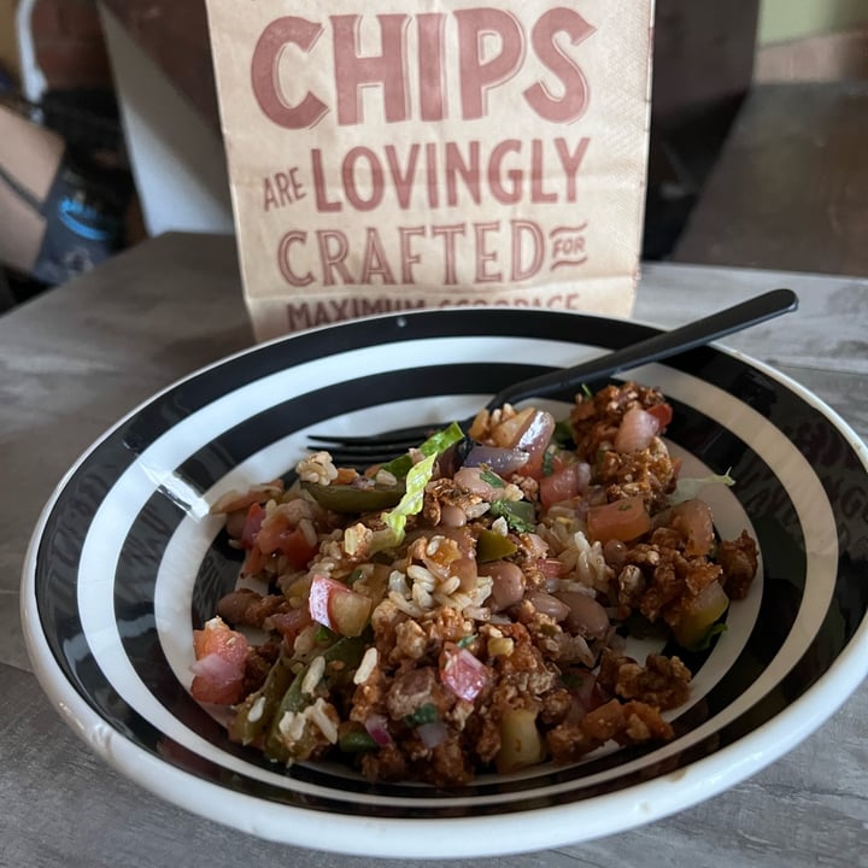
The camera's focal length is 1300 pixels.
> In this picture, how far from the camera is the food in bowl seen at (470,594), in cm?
30.0 cm
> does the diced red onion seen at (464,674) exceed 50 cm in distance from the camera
no
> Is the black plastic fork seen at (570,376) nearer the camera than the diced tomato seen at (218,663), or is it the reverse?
the diced tomato
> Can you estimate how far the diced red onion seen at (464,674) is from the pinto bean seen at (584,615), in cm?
4.0 cm
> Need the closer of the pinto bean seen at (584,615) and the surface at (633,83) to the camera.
the pinto bean seen at (584,615)
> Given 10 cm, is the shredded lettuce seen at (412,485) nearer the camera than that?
no
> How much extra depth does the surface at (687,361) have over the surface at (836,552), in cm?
8.2 cm
